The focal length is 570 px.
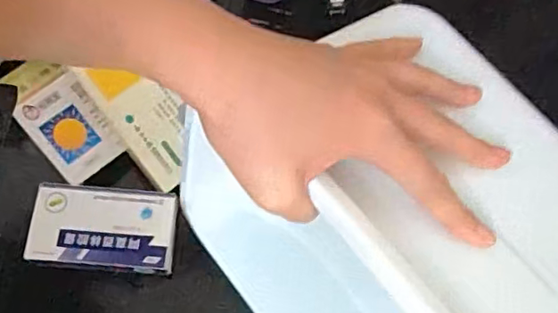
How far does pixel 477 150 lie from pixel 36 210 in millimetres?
359

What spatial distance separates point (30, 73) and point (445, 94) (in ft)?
1.254

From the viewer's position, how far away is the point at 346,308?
482mm

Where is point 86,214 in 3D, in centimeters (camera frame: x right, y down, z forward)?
(-16.7, 5.0, 48.4)

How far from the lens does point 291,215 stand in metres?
0.282

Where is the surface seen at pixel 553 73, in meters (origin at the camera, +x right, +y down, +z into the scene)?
(0.314, -0.095, 0.654)

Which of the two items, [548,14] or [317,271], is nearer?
[317,271]

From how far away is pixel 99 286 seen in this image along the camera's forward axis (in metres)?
0.621

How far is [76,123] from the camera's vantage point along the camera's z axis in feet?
1.632

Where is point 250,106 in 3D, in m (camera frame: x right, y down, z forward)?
(-0.013, -0.023, 0.261)

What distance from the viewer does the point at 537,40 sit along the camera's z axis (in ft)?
2.107

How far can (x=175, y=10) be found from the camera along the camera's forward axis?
0.837ft

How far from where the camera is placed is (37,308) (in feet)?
1.965

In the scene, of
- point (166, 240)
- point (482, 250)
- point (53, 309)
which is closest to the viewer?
point (482, 250)

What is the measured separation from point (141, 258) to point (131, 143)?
0.100 meters

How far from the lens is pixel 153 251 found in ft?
1.557

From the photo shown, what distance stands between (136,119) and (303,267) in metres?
0.194

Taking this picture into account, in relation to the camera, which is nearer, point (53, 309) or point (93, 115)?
point (93, 115)

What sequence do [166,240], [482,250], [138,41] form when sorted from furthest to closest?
[166,240], [482,250], [138,41]

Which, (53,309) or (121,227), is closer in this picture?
(121,227)

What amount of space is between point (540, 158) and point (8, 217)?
1.644 feet

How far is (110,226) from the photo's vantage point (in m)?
0.483

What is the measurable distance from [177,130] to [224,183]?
0.206 feet
